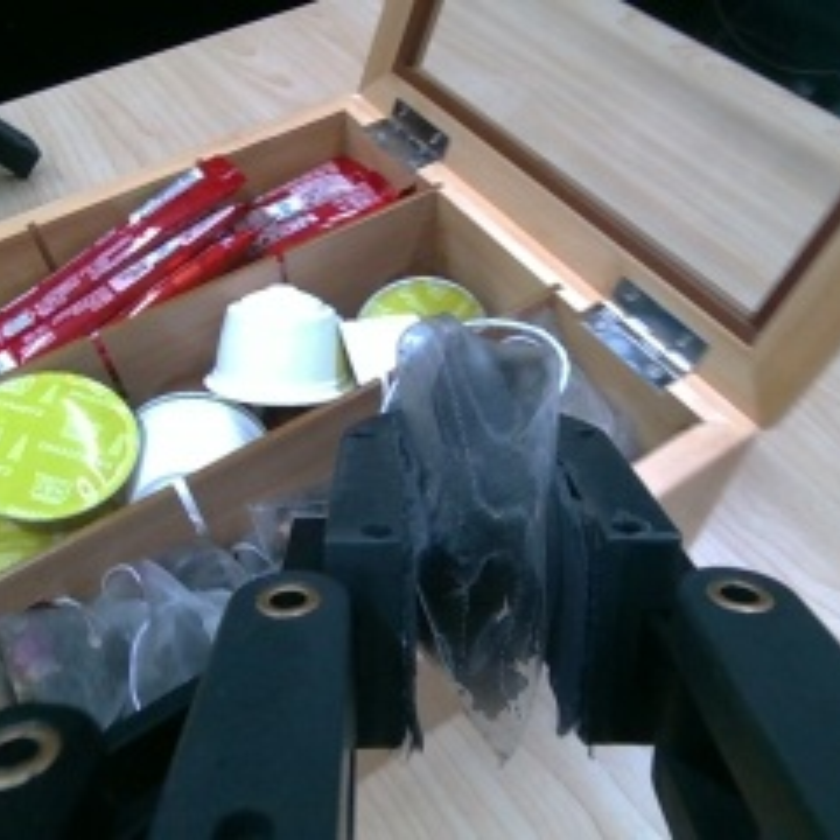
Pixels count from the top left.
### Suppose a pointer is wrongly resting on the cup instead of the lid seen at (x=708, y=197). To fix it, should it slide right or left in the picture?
Right

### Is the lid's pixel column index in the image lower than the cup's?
No

